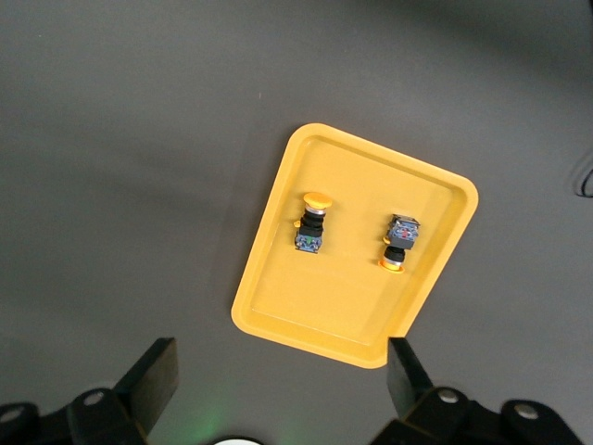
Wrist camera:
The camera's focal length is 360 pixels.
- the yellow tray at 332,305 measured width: 27 cm
